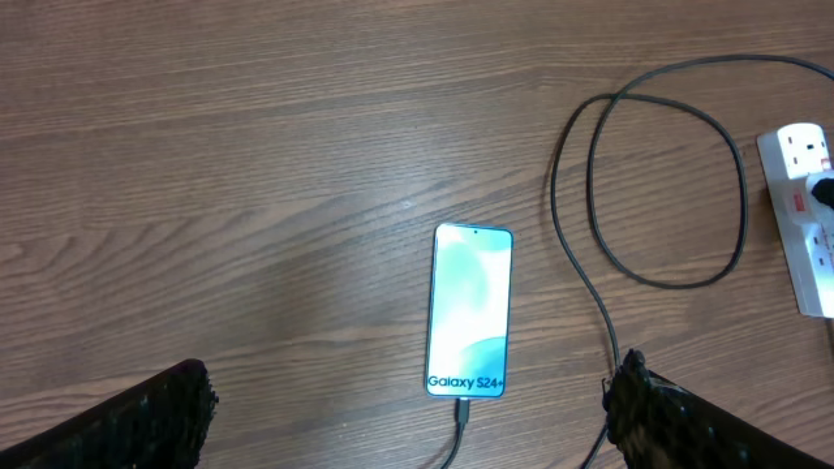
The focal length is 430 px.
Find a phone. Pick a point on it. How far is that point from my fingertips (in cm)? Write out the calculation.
Where the fingertips would meet: pixel (413, 384), depth ≈ 9.5 cm
Phone: pixel (467, 345), depth ≈ 39.1 cm
Ahead = object depth − fingertip depth = 39.1 − 9.5 = 29.6 cm
Right of the fingertips ≈ 4.6 cm
Down from the fingertips ≈ 6.9 cm
Total distance = √(ahead² + right² + down²) = √(29.6² + 4.6² + 6.9²) = 30.7 cm
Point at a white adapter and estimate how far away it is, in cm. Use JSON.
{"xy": [791, 147], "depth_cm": 44.3}
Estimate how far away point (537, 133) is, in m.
0.43
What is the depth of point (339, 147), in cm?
39.4
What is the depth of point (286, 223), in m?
0.38
